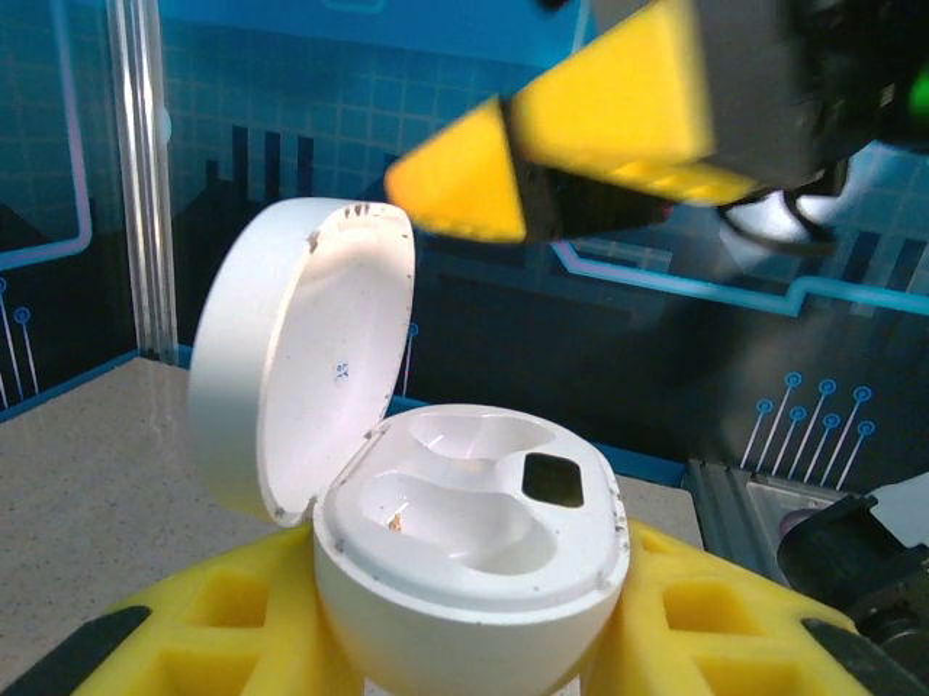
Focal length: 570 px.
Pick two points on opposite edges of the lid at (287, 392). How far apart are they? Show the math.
Real span ≈ 3.8 cm
Opposite edges: (257, 514), (335, 201)
Span in the image = √((335 - 257)² + (514 - 201)²) = 323 px
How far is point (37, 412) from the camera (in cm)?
59.3
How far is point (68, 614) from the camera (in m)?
0.383
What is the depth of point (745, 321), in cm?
61.5
